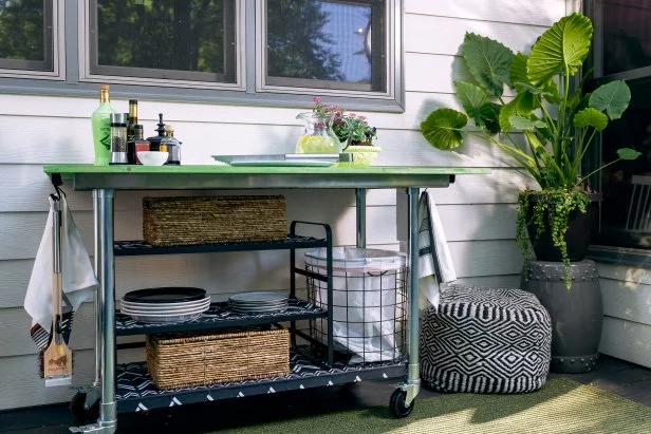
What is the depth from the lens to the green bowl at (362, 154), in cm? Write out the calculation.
Edges: (342, 153), (379, 153)
Real span across the line of sight ≈ 15.1 cm
Apparent span = 379 - 342 = 37 px
Focal length ≈ 700 px
Depth = focal length · real span / apparent span = 700 · 15.1 / 37 = 285.7 cm
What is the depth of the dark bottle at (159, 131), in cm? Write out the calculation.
Edges: (163, 116), (149, 146)
Real span across the line of sight ≈ 11.0 cm
Apparent span = √((163 - 149)² + (146 - 116)²) = 33 px
Depth = focal length · real span / apparent span = 700 · 11.0 / 33 = 233.3 cm
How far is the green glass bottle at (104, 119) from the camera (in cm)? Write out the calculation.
Edges: (105, 84), (97, 165)
Real span across the line of sight ≈ 27.6 cm
Apparent span = √((105 - 97)² + (165 - 84)²) = 81 px
Depth = focal length · real span / apparent span = 700 · 27.6 / 81 = 238.5 cm
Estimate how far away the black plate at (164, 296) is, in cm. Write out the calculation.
Edges: (123, 296), (206, 293)
Real span across the line of sight ≈ 29.6 cm
Apparent span = √((206 - 123)² + (296 - 293)²) = 83 px
Depth = focal length · real span / apparent span = 700 · 29.6 / 83 = 249.6 cm
